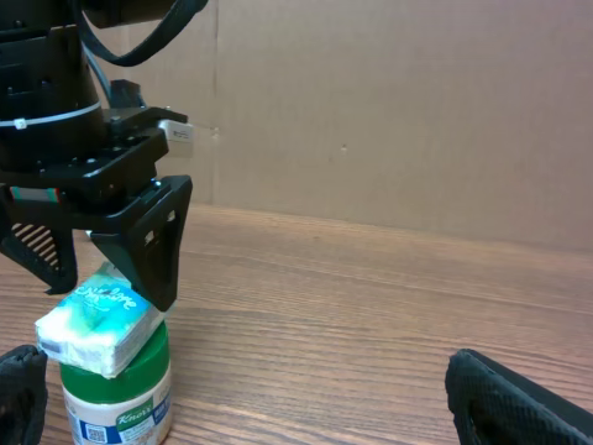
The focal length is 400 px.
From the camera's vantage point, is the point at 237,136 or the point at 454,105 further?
the point at 237,136

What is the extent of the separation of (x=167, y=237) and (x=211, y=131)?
40.6 cm

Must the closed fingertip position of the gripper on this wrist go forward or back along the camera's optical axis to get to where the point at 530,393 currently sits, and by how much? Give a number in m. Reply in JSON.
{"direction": "back", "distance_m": 0.020}

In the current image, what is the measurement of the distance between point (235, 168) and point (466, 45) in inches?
13.95

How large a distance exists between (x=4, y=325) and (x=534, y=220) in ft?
2.23

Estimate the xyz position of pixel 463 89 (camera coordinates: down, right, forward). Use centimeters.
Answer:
(-17.6, 21.9, 55.1)

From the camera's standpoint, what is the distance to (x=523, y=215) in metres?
0.61

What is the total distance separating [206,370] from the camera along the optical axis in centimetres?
33.2

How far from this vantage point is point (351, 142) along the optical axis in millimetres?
592

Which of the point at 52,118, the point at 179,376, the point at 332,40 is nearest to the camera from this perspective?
the point at 52,118

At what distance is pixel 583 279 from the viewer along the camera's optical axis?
0.56 metres

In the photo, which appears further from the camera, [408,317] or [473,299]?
[473,299]

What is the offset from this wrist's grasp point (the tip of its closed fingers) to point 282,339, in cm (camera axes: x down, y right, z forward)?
(7.6, -0.4, 28.5)

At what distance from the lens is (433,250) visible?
23.10 inches

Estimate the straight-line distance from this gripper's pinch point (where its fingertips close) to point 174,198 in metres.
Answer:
0.13

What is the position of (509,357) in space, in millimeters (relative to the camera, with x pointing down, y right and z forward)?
(127, 199, 396)

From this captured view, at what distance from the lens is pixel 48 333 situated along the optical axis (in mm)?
196

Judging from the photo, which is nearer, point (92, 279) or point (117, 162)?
point (117, 162)

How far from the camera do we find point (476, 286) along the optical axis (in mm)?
511

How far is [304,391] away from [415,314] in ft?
0.56

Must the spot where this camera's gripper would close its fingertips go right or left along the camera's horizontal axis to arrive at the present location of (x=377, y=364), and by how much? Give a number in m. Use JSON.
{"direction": "right", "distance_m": 0.081}

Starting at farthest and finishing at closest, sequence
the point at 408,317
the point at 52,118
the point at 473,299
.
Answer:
the point at 473,299 > the point at 408,317 > the point at 52,118

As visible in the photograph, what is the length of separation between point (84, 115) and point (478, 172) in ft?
1.79

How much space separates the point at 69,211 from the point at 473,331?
397 millimetres

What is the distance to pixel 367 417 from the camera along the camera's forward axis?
0.31 meters

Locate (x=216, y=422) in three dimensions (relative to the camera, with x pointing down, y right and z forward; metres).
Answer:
(0.147, -0.059, 0.289)

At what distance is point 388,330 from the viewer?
0.41 m
